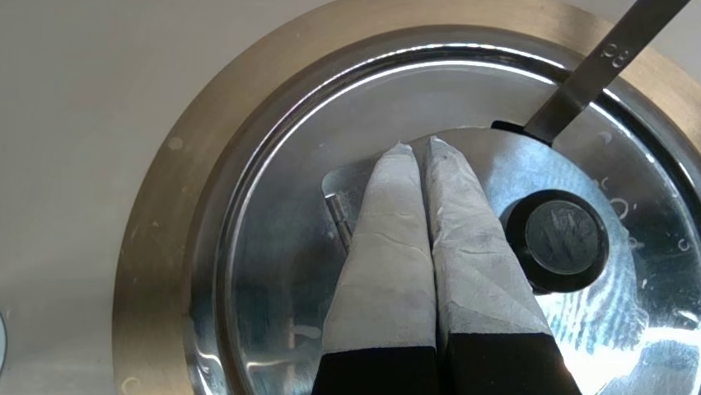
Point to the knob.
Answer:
(556, 238)

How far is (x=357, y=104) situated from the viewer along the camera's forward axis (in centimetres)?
25.3

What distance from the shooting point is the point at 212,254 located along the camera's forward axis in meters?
0.22

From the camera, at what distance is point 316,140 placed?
24.6 cm

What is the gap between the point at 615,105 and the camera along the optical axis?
25.0 cm

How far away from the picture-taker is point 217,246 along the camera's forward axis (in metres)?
0.22

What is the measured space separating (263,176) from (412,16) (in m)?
0.11

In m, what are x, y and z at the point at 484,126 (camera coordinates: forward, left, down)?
(0.248, -0.063, -0.033)

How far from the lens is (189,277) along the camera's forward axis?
0.22m

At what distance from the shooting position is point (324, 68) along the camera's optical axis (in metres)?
0.25

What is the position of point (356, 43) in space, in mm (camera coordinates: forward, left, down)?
(257, -3, -74)

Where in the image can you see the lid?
(666,317)

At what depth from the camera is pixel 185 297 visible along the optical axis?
21.5 centimetres
